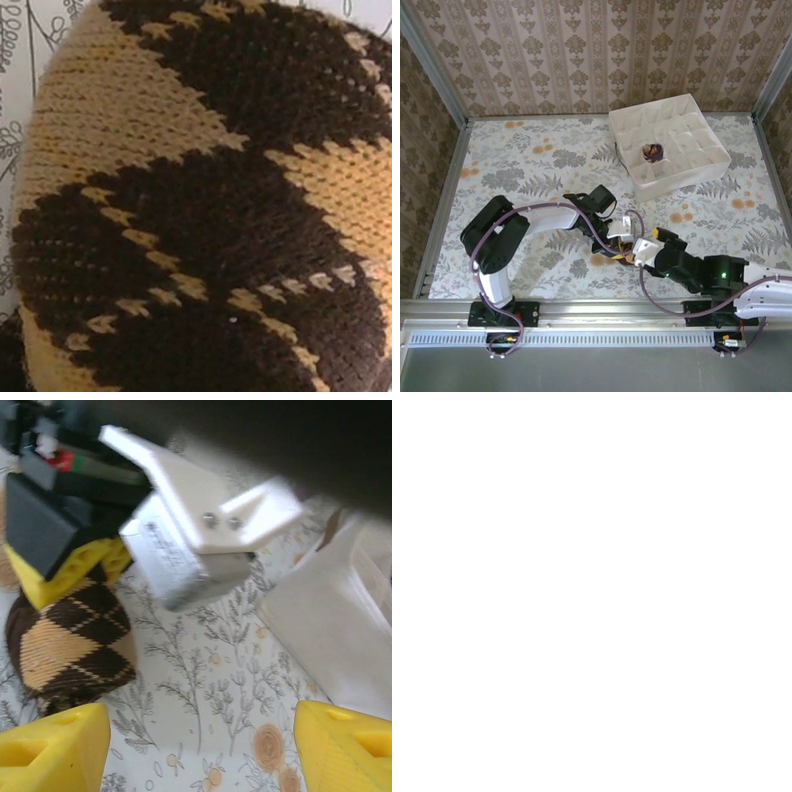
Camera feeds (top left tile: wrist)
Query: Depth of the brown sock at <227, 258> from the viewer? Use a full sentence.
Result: The camera is separated from the brown sock at <227, 258> by 6.6 cm.
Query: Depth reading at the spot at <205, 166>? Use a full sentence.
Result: The spot at <205, 166> is at a depth of 6.8 cm.
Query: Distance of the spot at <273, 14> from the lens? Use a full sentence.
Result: The depth of the spot at <273, 14> is 7.1 cm.
